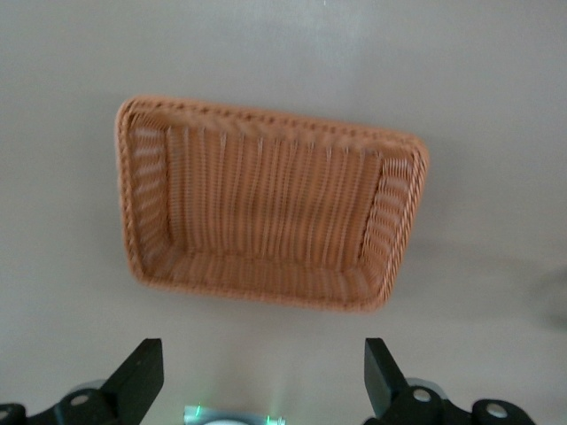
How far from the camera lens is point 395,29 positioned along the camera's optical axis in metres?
0.380

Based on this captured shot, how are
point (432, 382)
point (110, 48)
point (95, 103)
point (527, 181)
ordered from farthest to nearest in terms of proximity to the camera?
point (432, 382)
point (527, 181)
point (95, 103)
point (110, 48)

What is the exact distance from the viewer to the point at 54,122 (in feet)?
1.393

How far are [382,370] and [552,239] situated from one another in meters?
0.503

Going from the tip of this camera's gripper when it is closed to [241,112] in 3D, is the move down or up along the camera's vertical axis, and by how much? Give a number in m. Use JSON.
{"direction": "up", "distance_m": 0.171}

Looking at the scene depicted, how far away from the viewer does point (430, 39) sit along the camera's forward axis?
38.3 centimetres

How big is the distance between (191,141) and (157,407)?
516mm

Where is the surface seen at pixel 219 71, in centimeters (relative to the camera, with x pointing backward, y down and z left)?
(-39.9, -16.9, 7.8)

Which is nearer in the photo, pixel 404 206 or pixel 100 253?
pixel 404 206

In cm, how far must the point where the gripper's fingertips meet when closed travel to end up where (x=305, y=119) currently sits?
25.9

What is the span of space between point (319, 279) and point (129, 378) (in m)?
0.378

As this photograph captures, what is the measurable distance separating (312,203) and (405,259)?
0.167 metres

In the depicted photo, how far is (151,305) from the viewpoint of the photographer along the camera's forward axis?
0.540m

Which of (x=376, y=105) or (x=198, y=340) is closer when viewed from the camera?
(x=376, y=105)

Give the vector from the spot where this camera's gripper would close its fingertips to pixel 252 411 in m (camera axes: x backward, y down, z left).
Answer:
(-0.475, 0.304, 0.052)

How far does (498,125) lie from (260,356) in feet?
1.616

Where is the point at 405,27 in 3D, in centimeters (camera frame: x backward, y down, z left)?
(-37.8, -21.1, -13.2)

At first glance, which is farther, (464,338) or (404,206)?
(464,338)

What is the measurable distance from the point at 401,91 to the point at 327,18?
0.120 m

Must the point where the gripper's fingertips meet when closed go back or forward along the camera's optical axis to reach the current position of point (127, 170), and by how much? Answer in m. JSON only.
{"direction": "forward", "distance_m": 0.216}

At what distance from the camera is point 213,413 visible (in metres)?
0.643

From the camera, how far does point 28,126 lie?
0.426 metres

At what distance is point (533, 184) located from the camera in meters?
0.452

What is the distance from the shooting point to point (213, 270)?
470 mm

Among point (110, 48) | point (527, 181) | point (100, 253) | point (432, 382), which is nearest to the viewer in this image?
point (110, 48)

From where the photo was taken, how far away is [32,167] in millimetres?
449

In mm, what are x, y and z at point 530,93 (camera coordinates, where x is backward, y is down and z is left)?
(-406, -147, -291)
